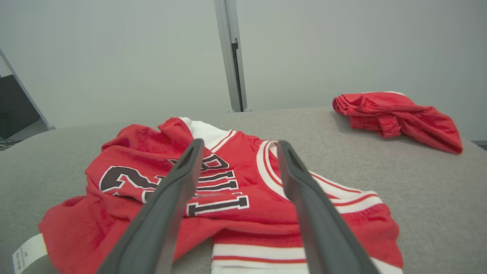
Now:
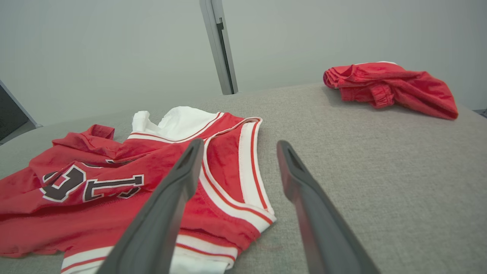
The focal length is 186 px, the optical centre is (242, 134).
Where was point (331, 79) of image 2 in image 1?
[340, 106]
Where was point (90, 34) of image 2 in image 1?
[112, 45]
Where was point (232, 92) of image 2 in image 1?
[241, 110]
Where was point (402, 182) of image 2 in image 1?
[407, 213]
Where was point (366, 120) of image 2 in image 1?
[373, 149]
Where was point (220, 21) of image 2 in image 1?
[235, 41]
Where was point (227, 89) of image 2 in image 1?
[237, 106]
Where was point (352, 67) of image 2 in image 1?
[362, 97]
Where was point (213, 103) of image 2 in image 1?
[225, 120]
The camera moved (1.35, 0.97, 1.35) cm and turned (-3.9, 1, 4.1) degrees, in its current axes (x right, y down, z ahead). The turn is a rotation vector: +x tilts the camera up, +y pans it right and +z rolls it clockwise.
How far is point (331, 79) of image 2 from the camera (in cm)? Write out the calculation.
Match in image 1: (340, 106)
Lens distortion: small
With the camera's turn undone = (340, 106) rotated by (3.9, -1, -4.1) degrees = (335, 86)
Parallax in y = 86 - 79 = 7 px, too small to triangulate
Estimated depth ~ 31.5 cm
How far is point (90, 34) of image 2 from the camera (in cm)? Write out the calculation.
Match in image 1: (112, 45)
Lens distortion: too large to triangulate
Estimated depth ~ 62.2 cm
